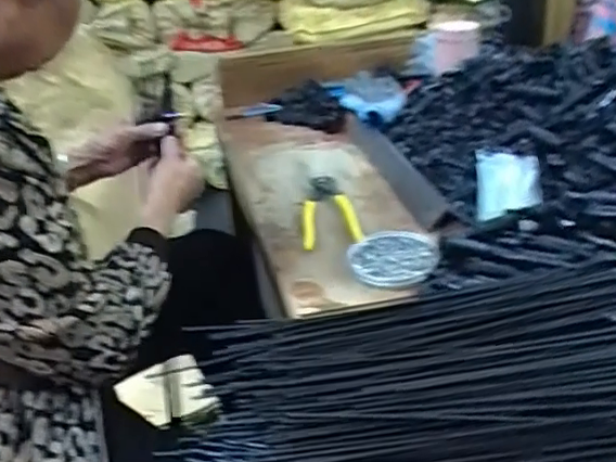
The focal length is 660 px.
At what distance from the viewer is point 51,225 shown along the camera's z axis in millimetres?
594

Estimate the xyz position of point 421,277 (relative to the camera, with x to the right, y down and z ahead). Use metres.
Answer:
(0.109, 0.044, 0.638)

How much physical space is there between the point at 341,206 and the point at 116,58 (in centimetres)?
154.5

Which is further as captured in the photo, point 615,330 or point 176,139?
point 176,139

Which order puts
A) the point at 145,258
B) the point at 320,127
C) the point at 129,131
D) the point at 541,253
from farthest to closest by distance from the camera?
the point at 320,127 > the point at 129,131 > the point at 145,258 > the point at 541,253

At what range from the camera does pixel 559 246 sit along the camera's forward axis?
615 millimetres

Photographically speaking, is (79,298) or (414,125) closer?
(79,298)

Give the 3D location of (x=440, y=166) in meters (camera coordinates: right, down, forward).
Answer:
(0.167, -0.081, 0.831)

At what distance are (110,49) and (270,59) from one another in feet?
3.695

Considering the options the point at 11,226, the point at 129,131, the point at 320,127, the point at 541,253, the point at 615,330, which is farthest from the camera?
the point at 320,127

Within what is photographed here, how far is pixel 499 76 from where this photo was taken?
89.6 centimetres

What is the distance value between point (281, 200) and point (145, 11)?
1487 millimetres

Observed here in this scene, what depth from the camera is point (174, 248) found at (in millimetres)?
1012

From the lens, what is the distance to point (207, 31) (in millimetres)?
2197

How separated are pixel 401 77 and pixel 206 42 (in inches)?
50.34

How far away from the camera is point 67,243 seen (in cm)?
61.0

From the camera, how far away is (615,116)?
0.745 m

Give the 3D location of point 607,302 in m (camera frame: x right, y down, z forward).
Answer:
(0.221, 0.052, 0.488)

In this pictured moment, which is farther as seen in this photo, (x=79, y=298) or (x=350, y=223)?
(x=350, y=223)

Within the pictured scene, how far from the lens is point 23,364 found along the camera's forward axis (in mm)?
618

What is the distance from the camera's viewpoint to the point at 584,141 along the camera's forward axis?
0.739m

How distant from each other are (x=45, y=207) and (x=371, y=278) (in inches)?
12.34

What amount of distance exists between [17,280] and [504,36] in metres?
0.908
